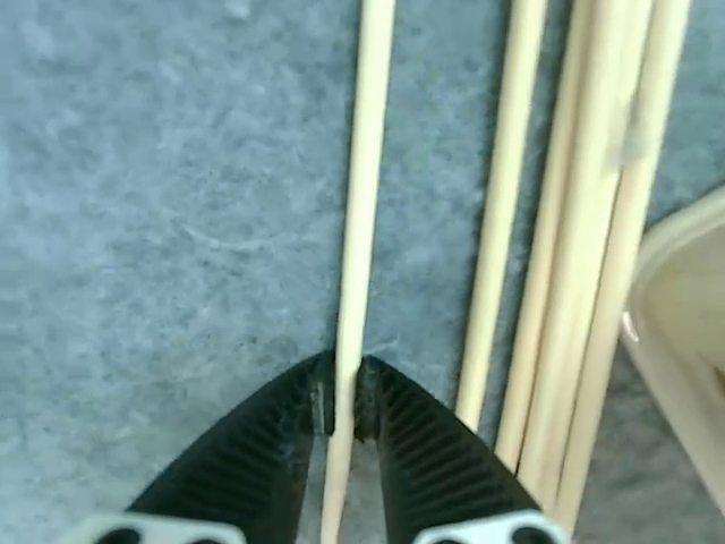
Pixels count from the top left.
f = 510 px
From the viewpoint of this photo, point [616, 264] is 10 cm away.
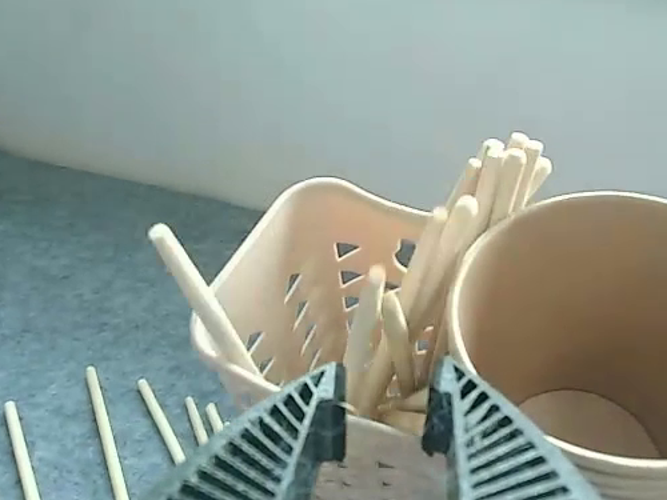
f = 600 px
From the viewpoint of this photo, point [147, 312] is 43 cm away.
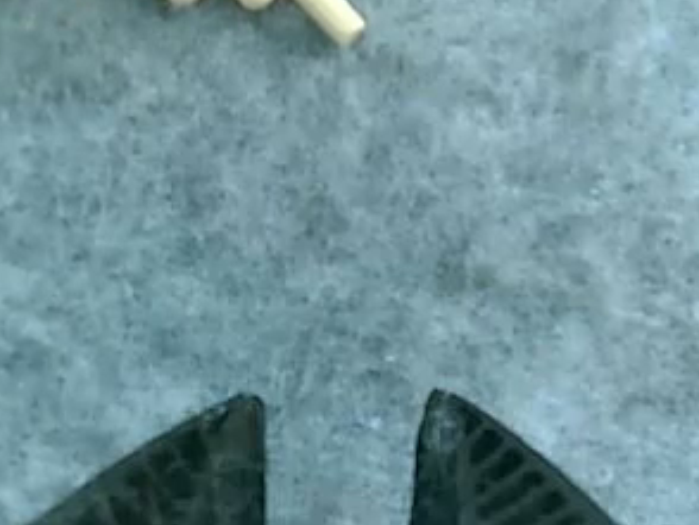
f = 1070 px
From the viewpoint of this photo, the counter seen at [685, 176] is 14 cm away.
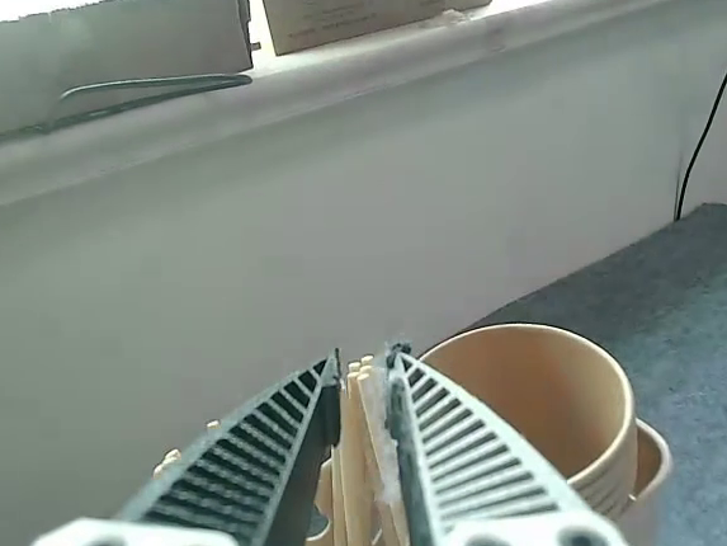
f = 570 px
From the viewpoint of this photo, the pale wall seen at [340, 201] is 43 cm away.
